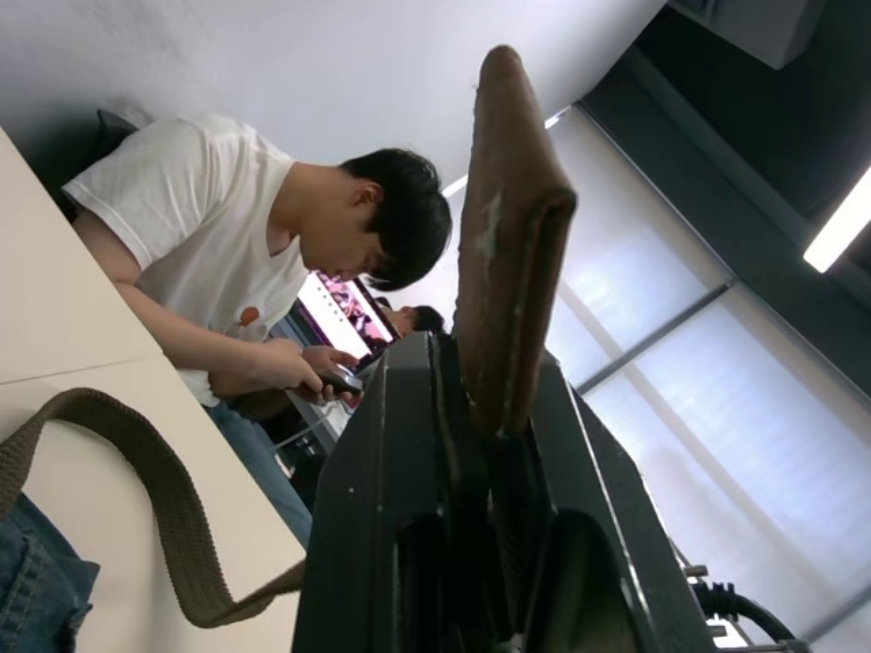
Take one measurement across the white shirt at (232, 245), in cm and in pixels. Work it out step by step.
True size ≈ 41.6 cm
Edges: (143, 129), (284, 313)
Size in the image = √((284 − 143)² + (313 − 129)²) = 232 px
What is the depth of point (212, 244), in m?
0.844
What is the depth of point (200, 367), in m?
0.828
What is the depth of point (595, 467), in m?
0.061
